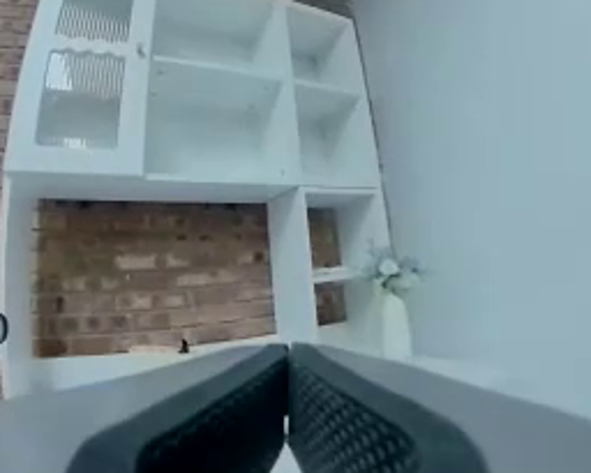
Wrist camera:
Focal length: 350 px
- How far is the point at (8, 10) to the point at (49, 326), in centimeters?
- about 104.5 cm
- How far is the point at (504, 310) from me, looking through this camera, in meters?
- about 0.987 m
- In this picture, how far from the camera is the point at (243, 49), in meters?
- about 1.109 m
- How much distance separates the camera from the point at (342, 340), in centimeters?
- about 118.1 cm
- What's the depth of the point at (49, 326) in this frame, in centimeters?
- about 85.9 cm
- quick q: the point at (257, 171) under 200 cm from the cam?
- yes
